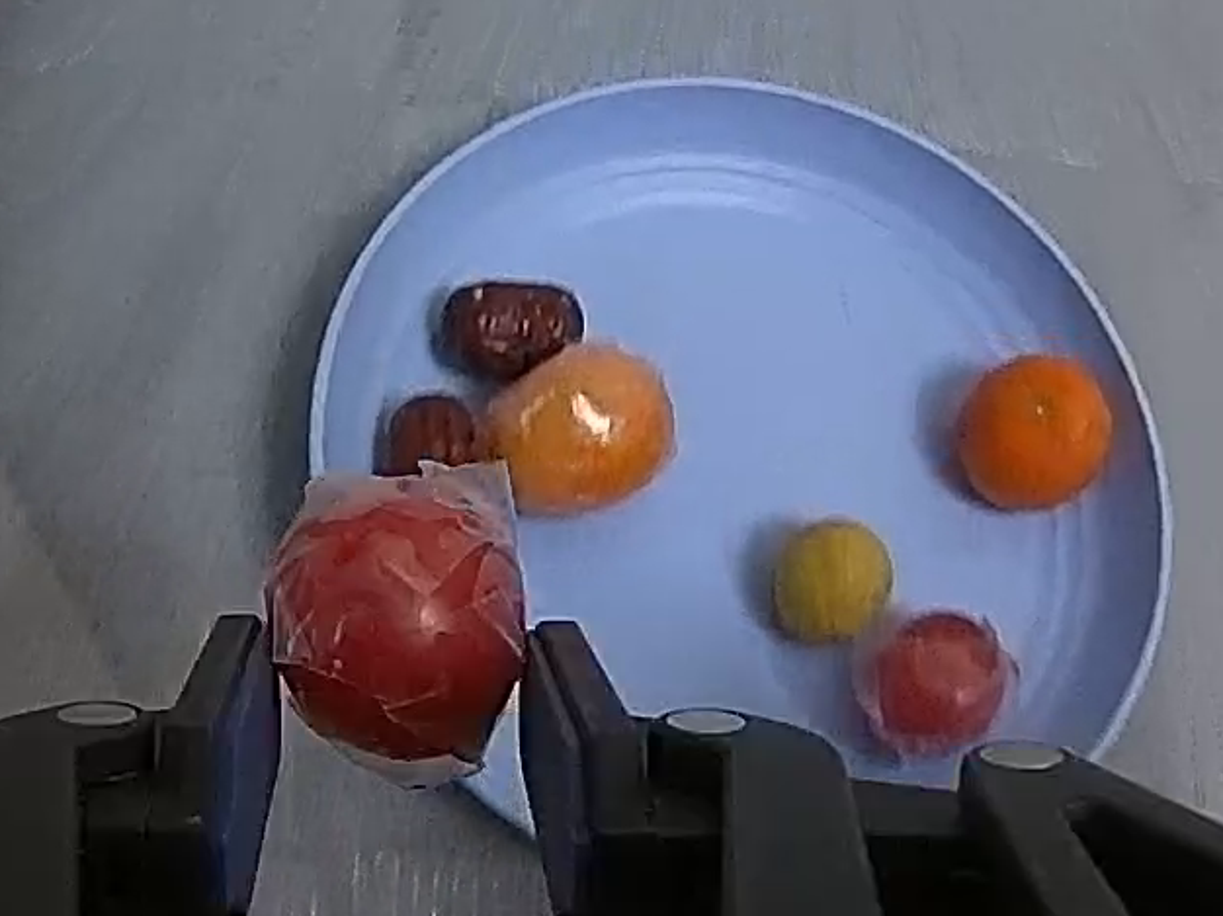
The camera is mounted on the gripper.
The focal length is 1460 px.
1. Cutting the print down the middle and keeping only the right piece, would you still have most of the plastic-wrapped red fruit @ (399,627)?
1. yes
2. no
2.
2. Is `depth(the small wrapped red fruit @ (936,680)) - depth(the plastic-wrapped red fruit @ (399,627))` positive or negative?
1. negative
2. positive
2.
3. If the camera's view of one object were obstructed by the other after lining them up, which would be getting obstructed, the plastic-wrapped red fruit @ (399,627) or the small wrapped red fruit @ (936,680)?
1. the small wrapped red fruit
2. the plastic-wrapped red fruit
1.
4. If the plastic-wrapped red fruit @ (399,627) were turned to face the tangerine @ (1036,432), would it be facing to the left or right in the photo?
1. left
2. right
2.
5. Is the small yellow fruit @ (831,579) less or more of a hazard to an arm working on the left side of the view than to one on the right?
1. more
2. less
2.
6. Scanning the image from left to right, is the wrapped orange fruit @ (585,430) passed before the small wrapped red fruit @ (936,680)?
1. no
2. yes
2.
